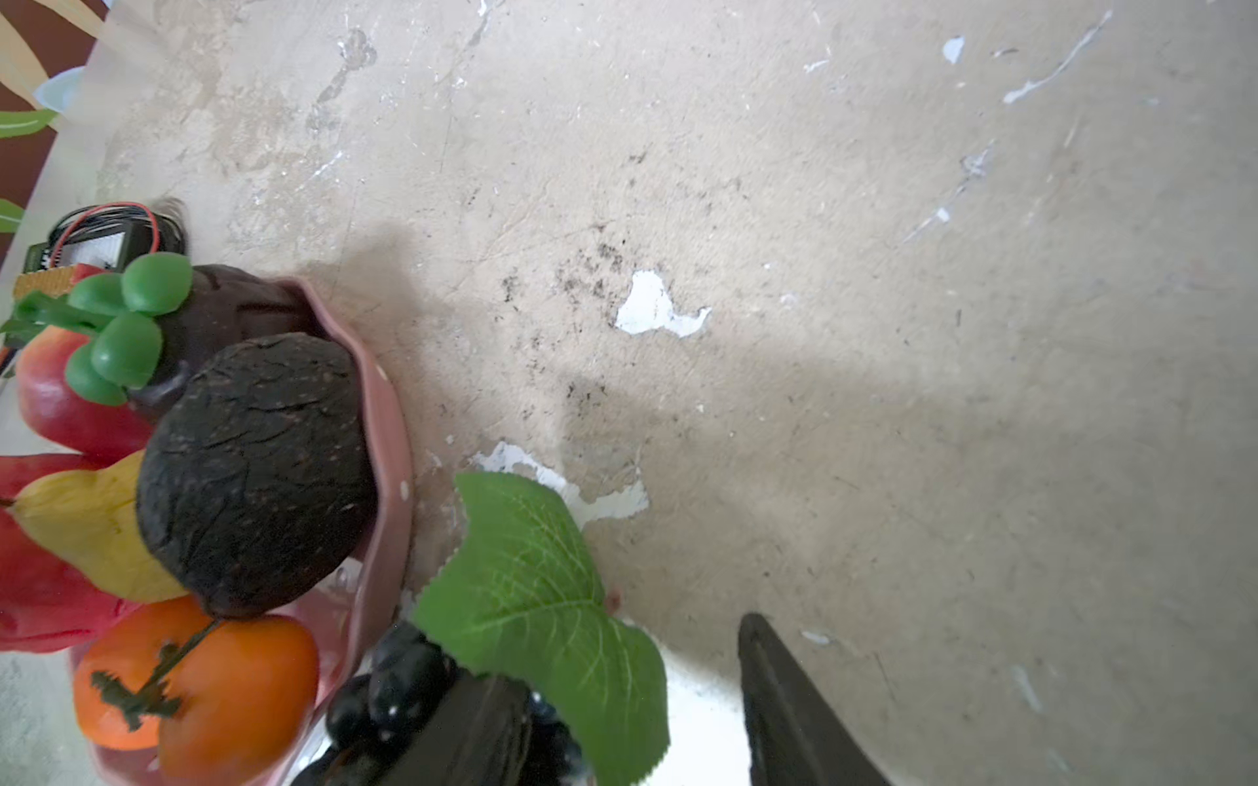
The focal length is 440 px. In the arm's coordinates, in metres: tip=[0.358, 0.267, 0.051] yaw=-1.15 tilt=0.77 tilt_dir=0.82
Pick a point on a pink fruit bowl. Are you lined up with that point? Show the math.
Pink fruit bowl: pixel (373, 585)
Where the gripper would land if it went straight down: (674, 607)
Gap right in the image ≈ -0.096 m
Gap up in the image ≈ 0.003 m
Image right, in the arm's axes = (cos(yaw), sin(yaw)) = (cos(-1.15), sin(-1.15)) = (0.408, -0.913)
Image up, in the arm's axes = (-sin(yaw), cos(yaw)) = (0.913, 0.408)
Move = gap right × image right + gap up × image up = -0.096 × (0.408, -0.913) + 0.003 × (0.913, 0.408) = (-0.036, 0.089) m
New position = tip + move = (0.358, 0.267) + (-0.036, 0.089) = (0.322, 0.356) m
Distance to move = √((-0.036)² + 0.089²) = 0.096 m
Lined up (within 0.02 m)? 0.096 ≥ 0.02, so no
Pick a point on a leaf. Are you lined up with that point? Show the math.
Leaf: pixel (513, 612)
Where the gripper would land if it went straight down: (674, 607)
Gap right in the image ≈ -0.018 m
Gap up in the image ≈ 0.008 m
Image right, in the arm's axes = (cos(yaw), sin(yaw)) = (cos(-1.15), sin(-1.15)) = (0.408, -0.913)
Image up, in the arm's axes = (-sin(yaw), cos(yaw)) = (0.913, 0.408)
Move = gap right × image right + gap up × image up = -0.018 × (0.408, -0.913) + 0.008 × (0.913, 0.408) = (0.000, 0.020) m
New position = tip + move = (0.358, 0.267) + (0.000, 0.020) = (0.358, 0.287) m
Distance to move = √(0.000² + 0.020²) = 0.02000 m
Lined up (within 0.02 m)? 0.02000 ≥ 0.02, so no
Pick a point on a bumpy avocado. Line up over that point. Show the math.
Bumpy avocado: pixel (255, 495)
Where the gripper would land if it went straight down: (674, 607)
Gap right in the image ≈ -0.102 m
Gap up in the image ≈ 0.029 m
Image right, in the arm's axes = (cos(yaw), sin(yaw)) = (cos(-1.15), sin(-1.15)) = (0.408, -0.913)
Image up, in the arm's axes = (-sin(yaw), cos(yaw)) = (0.913, 0.408)
Move = gap right × image right + gap up × image up = -0.102 × (0.408, -0.913) + 0.029 × (0.913, 0.408) = (-0.015, 0.105) m
New position = tip + move = (0.358, 0.267) + (-0.015, 0.105) = (0.343, 0.372) m
Distance to move = √((-0.015)² + 0.105²) = 0.106 m
Lined up before the move (within 0.02 m)? 0.106 ≥ 0.02, so no
